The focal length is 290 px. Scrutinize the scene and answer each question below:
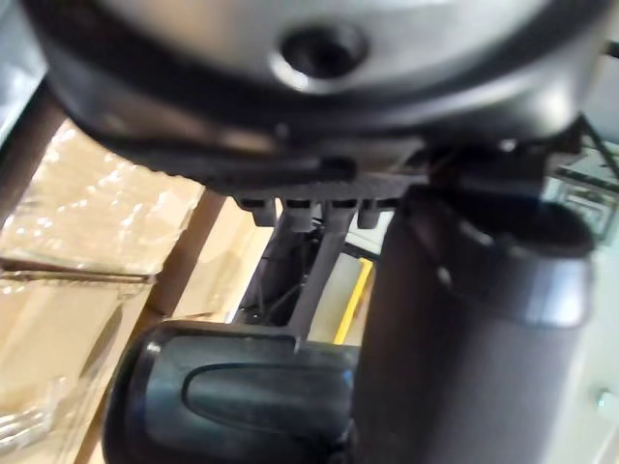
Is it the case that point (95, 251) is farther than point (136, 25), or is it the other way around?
point (95, 251)

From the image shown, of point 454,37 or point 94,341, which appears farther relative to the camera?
point 94,341

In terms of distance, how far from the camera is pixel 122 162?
24.1cm

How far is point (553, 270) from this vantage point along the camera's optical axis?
4.2cm

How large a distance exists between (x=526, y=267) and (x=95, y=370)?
14.88 inches

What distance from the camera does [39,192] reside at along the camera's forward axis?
7.62 inches

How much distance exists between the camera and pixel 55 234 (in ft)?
0.70

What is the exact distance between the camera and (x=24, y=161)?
0.597 ft

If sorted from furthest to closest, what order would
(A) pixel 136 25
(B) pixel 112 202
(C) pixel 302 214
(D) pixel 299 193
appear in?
(B) pixel 112 202 → (C) pixel 302 214 → (D) pixel 299 193 → (A) pixel 136 25

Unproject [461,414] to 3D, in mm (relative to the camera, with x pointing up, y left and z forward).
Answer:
(-28, -23, 48)

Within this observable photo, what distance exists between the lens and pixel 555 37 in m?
0.04

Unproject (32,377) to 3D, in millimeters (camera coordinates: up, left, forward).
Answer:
(-105, 237, 232)

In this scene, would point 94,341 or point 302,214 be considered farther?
point 94,341

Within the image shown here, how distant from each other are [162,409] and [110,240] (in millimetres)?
159

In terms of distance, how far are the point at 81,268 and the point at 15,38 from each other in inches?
6.43

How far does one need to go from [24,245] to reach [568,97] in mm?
288

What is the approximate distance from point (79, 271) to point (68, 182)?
0.251ft

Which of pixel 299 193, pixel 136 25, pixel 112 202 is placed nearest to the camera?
pixel 136 25

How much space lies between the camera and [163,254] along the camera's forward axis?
0.32m

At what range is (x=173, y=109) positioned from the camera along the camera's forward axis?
4.8 cm

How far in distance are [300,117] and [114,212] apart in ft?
0.87

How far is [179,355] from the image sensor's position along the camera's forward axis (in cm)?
14.3

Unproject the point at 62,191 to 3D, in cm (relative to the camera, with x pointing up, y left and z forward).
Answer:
(4.1, 18.6, 20.7)
